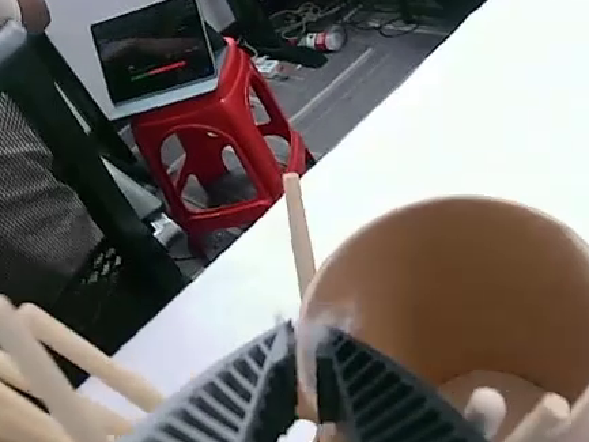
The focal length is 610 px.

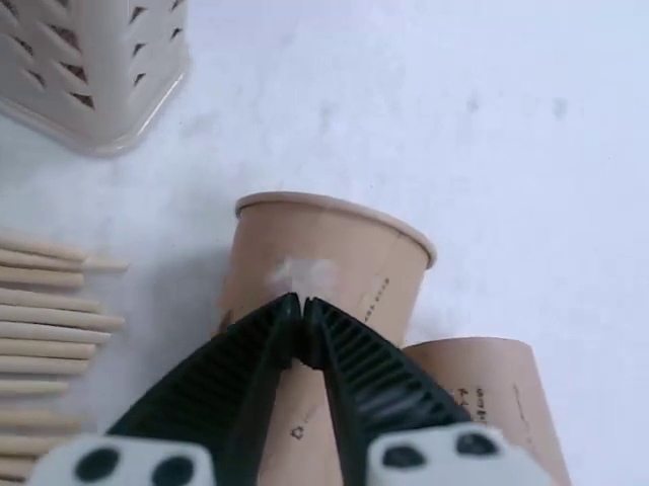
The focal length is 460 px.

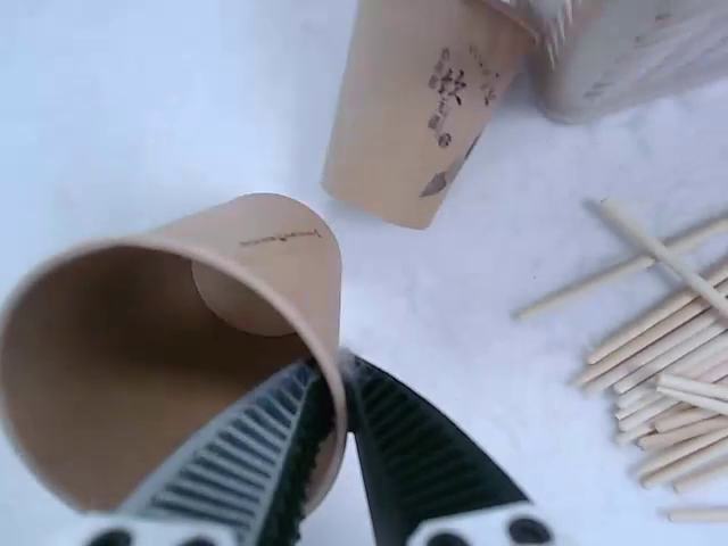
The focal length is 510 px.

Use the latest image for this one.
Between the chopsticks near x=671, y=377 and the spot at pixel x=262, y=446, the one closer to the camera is the spot at pixel x=262, y=446.
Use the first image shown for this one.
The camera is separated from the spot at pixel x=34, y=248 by 0.6 m.
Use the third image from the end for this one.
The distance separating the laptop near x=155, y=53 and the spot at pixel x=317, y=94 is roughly 0.7 m.
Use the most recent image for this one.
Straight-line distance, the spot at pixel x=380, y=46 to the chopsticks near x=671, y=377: 0.2 m.
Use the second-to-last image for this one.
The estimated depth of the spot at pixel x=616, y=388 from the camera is 0.2 m.
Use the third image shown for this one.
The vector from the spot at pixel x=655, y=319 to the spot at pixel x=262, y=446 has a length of 0.2 m.
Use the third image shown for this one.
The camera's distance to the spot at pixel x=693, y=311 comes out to 0.2 m.
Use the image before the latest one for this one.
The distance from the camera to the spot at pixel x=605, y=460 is 0.2 m.
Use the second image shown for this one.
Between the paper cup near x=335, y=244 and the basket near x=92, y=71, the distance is 0.1 m.
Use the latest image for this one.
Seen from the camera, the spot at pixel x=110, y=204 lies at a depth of 0.3 m.
